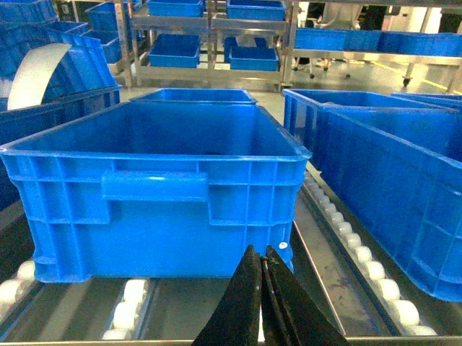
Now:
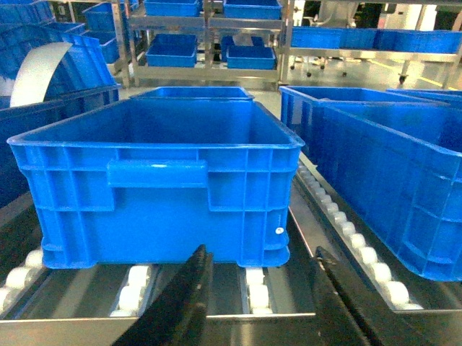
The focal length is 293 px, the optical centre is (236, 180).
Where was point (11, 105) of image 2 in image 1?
[9, 108]
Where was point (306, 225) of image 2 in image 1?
[310, 238]
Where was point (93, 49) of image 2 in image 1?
[94, 49]
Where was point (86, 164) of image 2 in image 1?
[80, 175]
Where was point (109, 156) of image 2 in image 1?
[104, 167]
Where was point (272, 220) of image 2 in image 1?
[276, 235]
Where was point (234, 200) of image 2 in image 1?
[236, 213]
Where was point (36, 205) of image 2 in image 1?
[28, 216]
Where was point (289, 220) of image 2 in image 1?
[293, 234]
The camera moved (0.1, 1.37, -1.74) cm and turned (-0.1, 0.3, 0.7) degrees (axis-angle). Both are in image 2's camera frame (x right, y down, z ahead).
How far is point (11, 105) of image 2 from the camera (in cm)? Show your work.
In image 1: (9, 108)
Lens distortion: small
Without the rotation = (9, 108) rotated by (0.1, -0.3, -0.7) degrees = (6, 110)
Shift in x = 6 - 11 = -5 px, too small to triangulate
Depth by eye ~ 63.4 cm
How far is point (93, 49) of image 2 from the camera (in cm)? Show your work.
In image 1: (94, 49)
Lens distortion: small
Without the rotation = (94, 49) rotated by (0.1, -0.3, -0.7) degrees = (90, 50)
Shift in x = 90 - 93 = -3 px, too small to triangulate
Depth by eye ~ 93.1 cm
